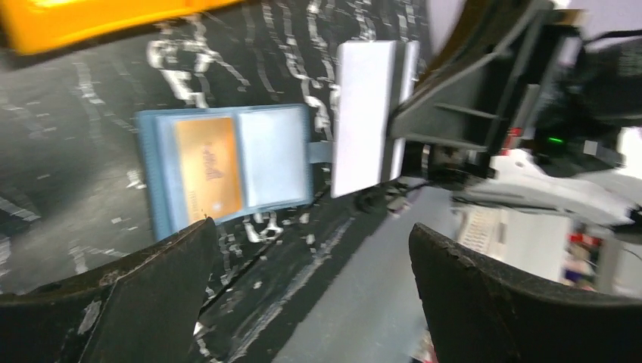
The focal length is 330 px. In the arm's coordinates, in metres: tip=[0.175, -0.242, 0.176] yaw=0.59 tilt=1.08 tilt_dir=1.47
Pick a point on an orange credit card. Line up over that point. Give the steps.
Orange credit card: pixel (206, 136)
Going straight down, the gripper lands at: (155, 190)
Gap right in the image ≈ 0.040 m
Gap up in the image ≈ 0.040 m
Image right, in the arm's axes = (cos(yaw), sin(yaw)) = (cos(0.59), sin(0.59)) = (0.831, 0.556)
Image up, in the arm's axes = (-sin(yaw), cos(yaw)) = (-0.556, 0.831)
Move = gap right × image right + gap up × image up = 0.040 × (0.831, 0.556) + 0.040 × (-0.556, 0.831) = (0.011, 0.055) m
Goal = tip + move = (0.175, -0.242) + (0.011, 0.055) = (0.186, -0.187) m
Length of the move = √(0.011² + 0.055²) = 0.056 m
Lined up already (within 0.02 m)? 0.056 ≥ 0.02, so no
